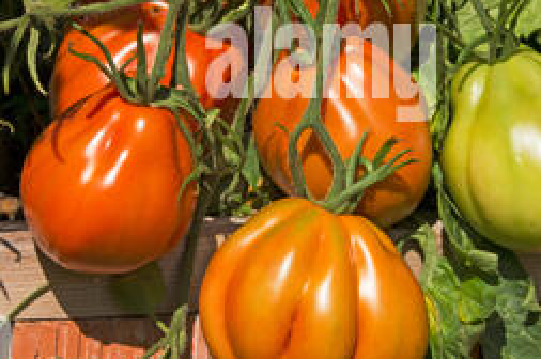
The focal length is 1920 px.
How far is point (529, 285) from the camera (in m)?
0.79
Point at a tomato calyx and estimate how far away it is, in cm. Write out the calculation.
Position in the image: (349, 169)
Endpoints: (294, 174), (413, 161)
Size in pixels = sqrt((413 - 294)^2 + (174 - 161)^2) = 120 px
Physical size ≈ 4.6 cm
Distance = focal length * physical size / size in pixels = 1920 * 4.6 / 120 = 73.6 cm
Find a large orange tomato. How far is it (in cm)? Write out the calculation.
Position in the image: (313, 306)
Endpoints: (206, 270), (426, 347)
Size in pixels = sqrt((426 - 206)^2 + (347 - 270)^2) = 233 px
Physical size ≈ 8.7 cm
Distance = focal length * physical size / size in pixels = 1920 * 8.7 / 233 = 71.7 cm
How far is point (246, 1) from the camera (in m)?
0.77
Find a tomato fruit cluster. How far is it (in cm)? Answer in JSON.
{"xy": [317, 238], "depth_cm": 72.3}
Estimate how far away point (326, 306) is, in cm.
71.0
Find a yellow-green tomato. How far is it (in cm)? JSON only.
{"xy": [529, 154], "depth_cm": 74.9}
